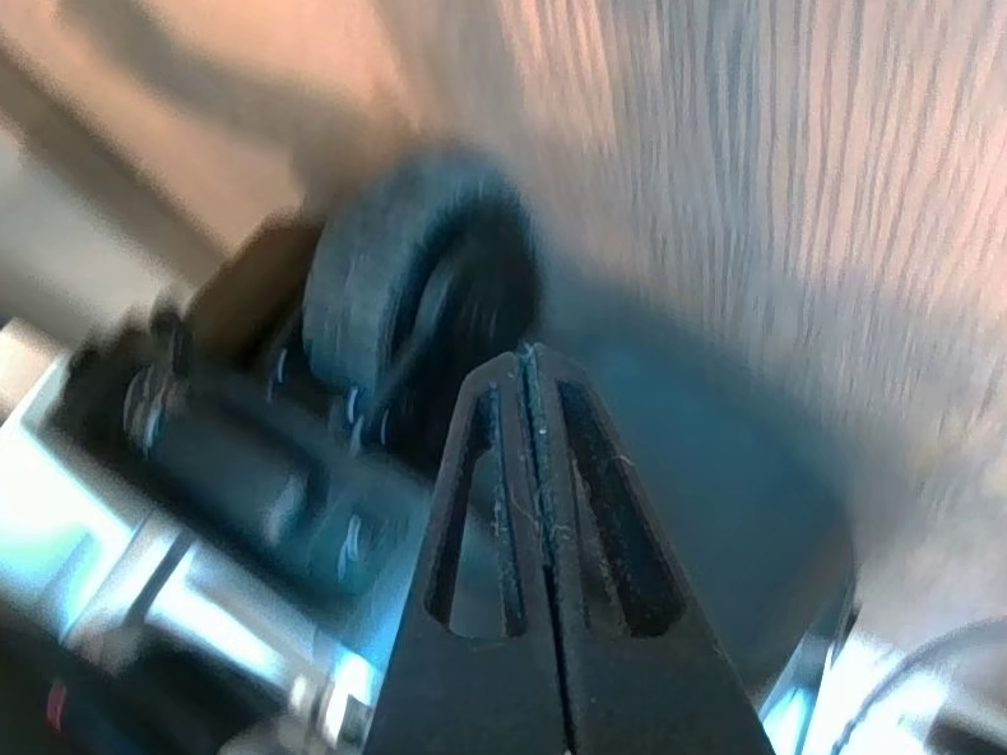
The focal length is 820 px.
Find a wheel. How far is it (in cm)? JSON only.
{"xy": [436, 212], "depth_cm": 39.3}
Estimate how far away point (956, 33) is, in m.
0.21
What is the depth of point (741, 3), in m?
0.25
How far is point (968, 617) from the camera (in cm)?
59.9
